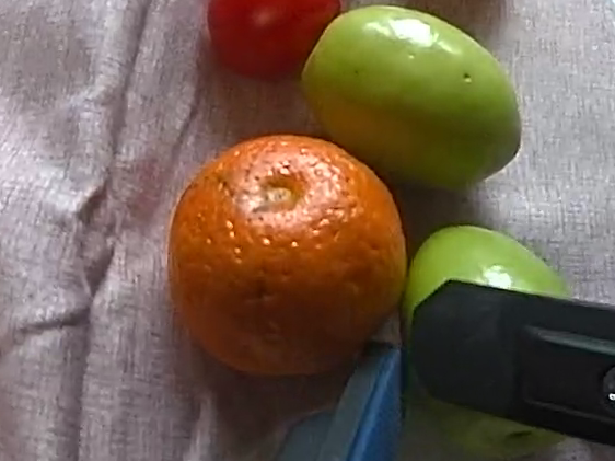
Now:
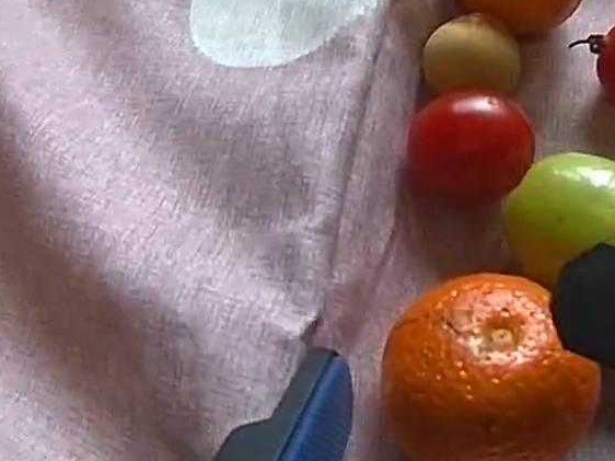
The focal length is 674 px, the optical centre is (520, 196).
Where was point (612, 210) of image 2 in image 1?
[413, 57]
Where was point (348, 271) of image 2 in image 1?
[137, 147]
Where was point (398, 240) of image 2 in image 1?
[200, 118]
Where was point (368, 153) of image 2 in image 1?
[160, 25]
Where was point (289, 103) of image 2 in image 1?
out of view
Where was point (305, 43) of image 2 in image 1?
out of view
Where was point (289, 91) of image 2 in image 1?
out of view
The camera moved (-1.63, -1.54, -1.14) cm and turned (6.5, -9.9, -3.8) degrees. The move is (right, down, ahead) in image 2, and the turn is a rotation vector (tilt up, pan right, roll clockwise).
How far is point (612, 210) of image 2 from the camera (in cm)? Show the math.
Match in image 1: (413, 57)
Lens distortion: small
Corrected for the turn = (413, 57) rotated by (-6.5, 9.9, 3.8) degrees = (538, 134)
Disparity in y = 134 - 210 = -76 px
Pixels from centre = 134 - 196 = -62 px
Depth = (focal length * move down - pixels from centre * move ahead) / disparity = (674 * (-1.54) - (-62) * (-1.14)) / (-76) = (-1037.96 - 70.68) / (-76) = -1108.64 / (-76) = 14.6 cm
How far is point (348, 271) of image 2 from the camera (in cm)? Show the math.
Match in image 1: (137, 147)
Lens distortion: too large to triangulate
Depth by eye: about 13.4 cm
